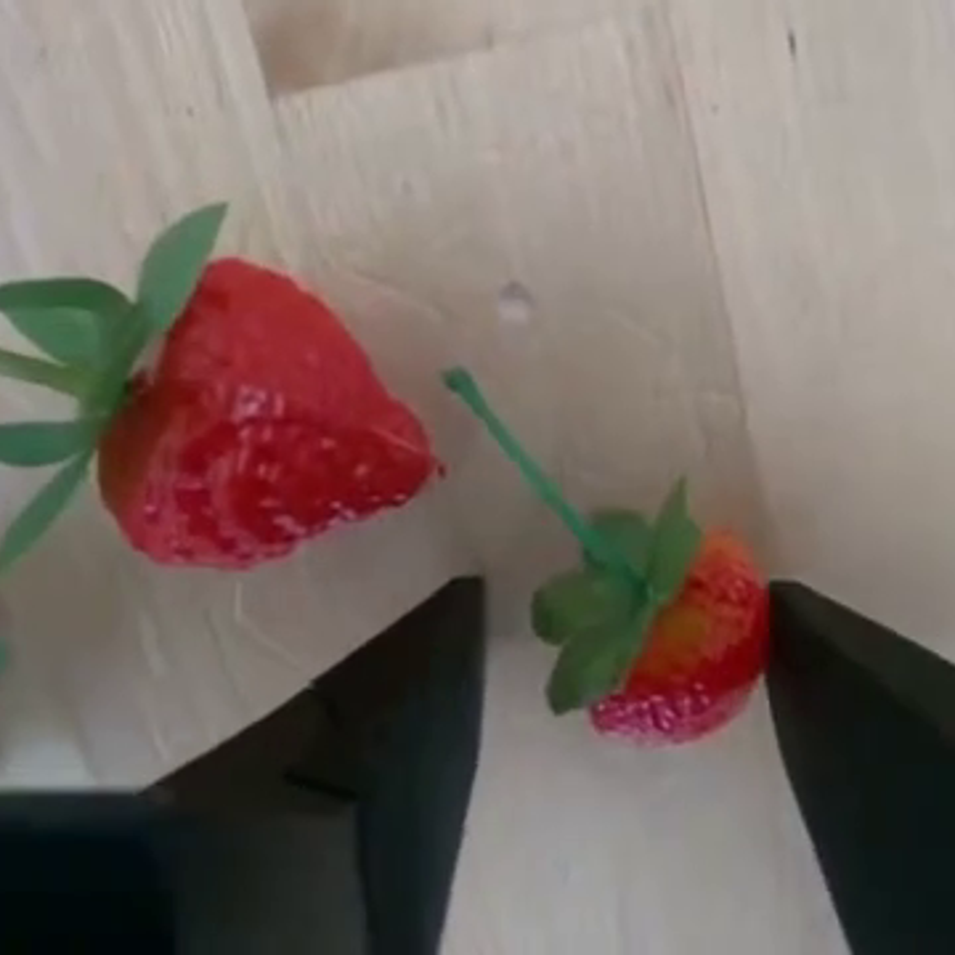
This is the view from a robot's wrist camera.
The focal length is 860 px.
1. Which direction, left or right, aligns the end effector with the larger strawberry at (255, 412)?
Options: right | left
left
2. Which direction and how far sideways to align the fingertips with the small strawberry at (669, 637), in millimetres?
3 mm right
